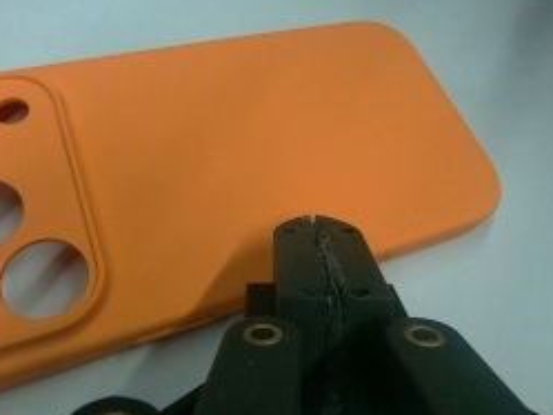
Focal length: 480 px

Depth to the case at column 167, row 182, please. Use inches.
4 in
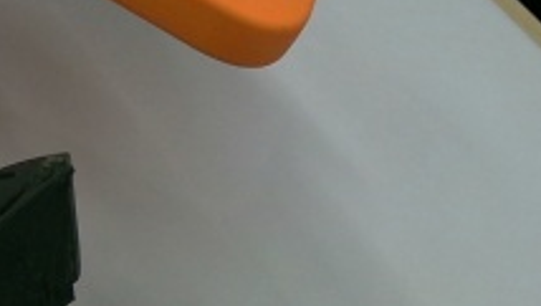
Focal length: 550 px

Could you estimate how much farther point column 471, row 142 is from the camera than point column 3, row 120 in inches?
4 in
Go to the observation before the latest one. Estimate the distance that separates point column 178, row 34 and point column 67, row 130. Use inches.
2 in
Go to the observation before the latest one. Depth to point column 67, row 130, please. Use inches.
5 in
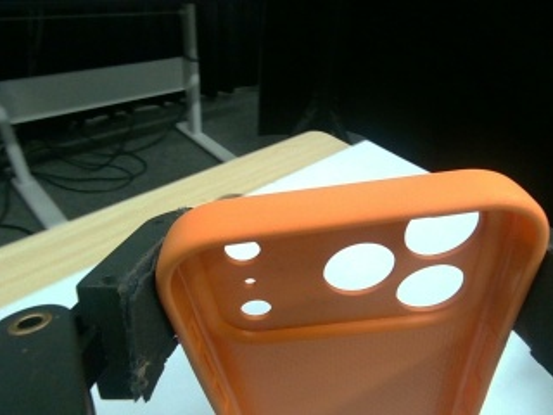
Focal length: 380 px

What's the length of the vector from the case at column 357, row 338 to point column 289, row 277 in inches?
1 in
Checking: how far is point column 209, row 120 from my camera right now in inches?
83 in
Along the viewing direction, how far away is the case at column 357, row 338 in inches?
3 in
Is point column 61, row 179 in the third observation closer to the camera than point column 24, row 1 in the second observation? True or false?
False
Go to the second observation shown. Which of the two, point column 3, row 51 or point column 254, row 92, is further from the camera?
Point column 254, row 92
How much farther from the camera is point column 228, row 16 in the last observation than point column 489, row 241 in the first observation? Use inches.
79 in
